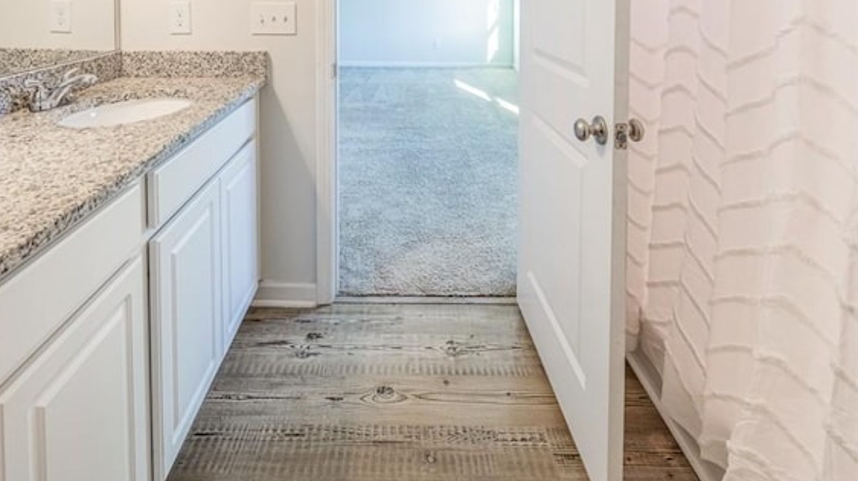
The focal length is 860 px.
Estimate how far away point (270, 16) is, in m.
2.963
